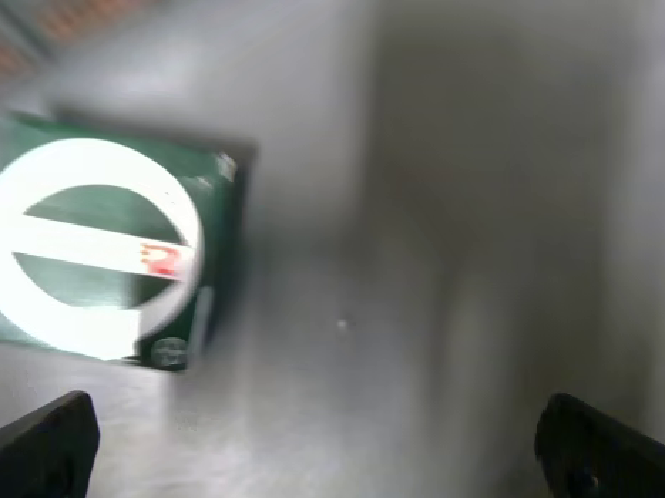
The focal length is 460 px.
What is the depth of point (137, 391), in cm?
14.9
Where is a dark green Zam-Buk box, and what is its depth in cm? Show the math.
Pixel: (100, 239)
Edge pixels: (80, 353), (117, 136)
Size in pixels = √((117 − 80)² + (353 − 136)²) = 220 px
Actual size ≈ 6.2 cm
Distance = focal length × actual size ÷ size in pixels = 460 × 6.2 ÷ 220 = 13.0 cm
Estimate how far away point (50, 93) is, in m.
0.143
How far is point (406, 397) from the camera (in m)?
0.156
